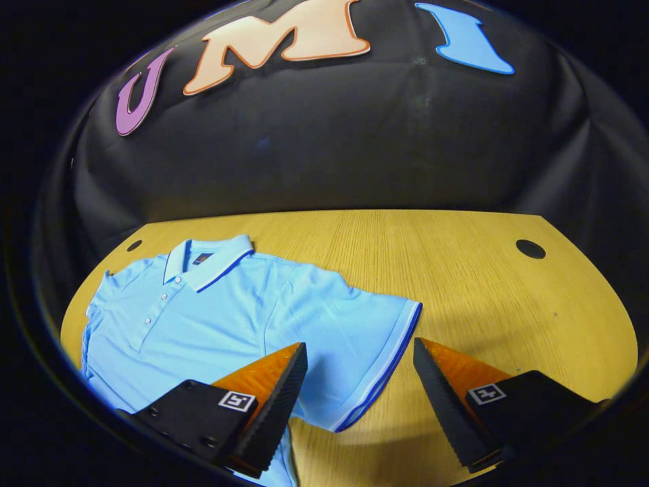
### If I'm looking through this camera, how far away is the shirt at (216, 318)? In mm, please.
207

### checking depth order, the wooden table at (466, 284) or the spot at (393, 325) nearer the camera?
spot at (393, 325)

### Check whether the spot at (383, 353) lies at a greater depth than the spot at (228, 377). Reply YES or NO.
YES

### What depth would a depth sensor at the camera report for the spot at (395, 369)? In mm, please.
138

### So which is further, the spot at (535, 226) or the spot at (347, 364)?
spot at (535, 226)

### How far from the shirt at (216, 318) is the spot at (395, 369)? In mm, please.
191

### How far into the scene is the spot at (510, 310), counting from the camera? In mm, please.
156

